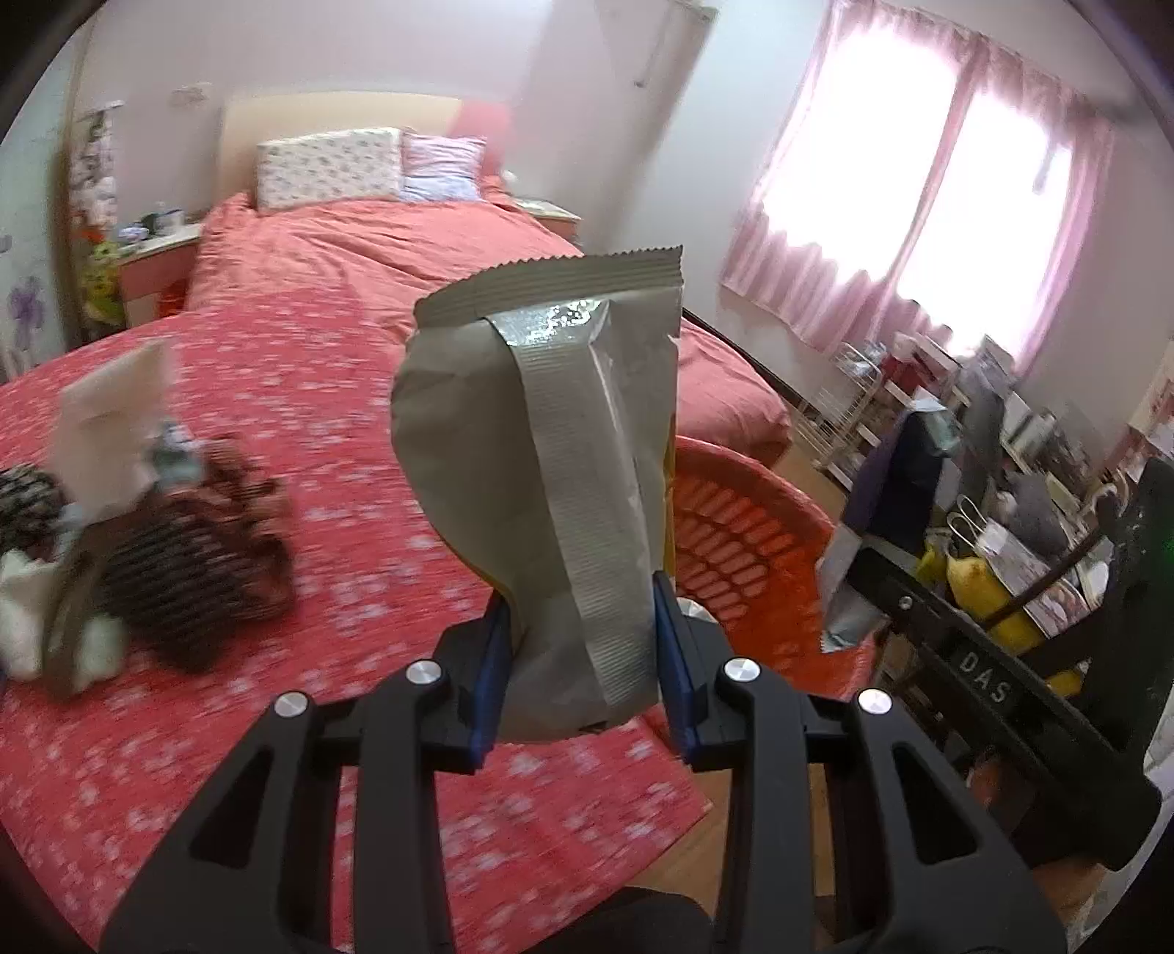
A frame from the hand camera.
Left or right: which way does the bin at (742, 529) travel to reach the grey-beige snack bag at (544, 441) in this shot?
left
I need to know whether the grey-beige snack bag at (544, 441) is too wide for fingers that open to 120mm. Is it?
no
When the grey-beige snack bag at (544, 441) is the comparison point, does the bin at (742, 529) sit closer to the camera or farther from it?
farther
